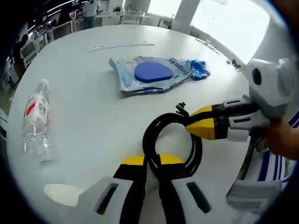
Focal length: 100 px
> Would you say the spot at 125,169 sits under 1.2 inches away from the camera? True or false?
false
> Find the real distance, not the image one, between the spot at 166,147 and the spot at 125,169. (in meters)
0.097
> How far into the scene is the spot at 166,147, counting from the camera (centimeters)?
15.4
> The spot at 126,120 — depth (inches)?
6.4
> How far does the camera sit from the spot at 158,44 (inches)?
15.9
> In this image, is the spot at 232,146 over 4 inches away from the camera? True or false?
true
